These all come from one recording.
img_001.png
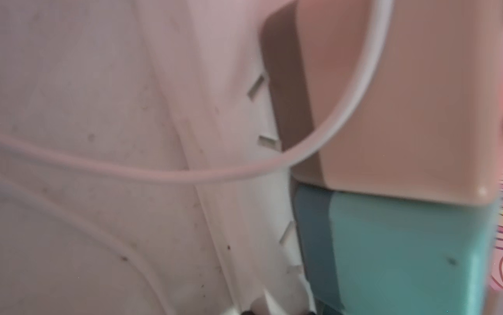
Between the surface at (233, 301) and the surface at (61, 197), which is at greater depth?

In terms of distance to the camera, between the surface at (233, 301) and the surface at (61, 197) the larger belongs to the surface at (233, 301).

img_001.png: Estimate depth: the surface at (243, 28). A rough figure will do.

Measured from the camera, the surface at (243, 28) is 7 cm away.

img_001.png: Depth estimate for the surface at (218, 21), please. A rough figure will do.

The distance from the camera to the surface at (218, 21) is 7 cm.

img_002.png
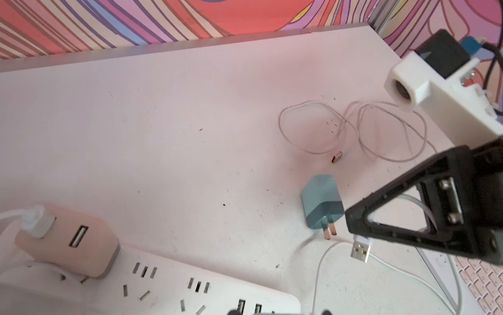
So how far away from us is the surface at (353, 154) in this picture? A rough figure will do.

The depth of the surface at (353, 154) is 36 cm.

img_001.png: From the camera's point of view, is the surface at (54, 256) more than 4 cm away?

Yes.

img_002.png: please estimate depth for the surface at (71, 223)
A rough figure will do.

Along the camera's viewing axis, the surface at (71, 223) is 16 cm out.

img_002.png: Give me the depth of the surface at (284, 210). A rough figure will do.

By my estimate, the surface at (284, 210) is 28 cm from the camera.

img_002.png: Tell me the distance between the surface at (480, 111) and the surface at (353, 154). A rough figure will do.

The distance from the surface at (480, 111) to the surface at (353, 154) is 20 cm.

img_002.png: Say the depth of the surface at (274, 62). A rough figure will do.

The distance between the camera and the surface at (274, 62) comes out to 42 cm.

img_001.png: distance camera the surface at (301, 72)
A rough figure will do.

The camera sees the surface at (301, 72) at a depth of 6 cm.

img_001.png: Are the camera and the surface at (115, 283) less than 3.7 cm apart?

No.

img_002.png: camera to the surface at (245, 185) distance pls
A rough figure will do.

The depth at the surface at (245, 185) is 29 cm.

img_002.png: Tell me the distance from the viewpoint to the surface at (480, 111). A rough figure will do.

In camera coordinates, the surface at (480, 111) has a depth of 17 cm.

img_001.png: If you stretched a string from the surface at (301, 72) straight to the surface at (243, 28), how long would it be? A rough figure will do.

The estimated distance from the surface at (243, 28) to the surface at (301, 72) is 2 cm.

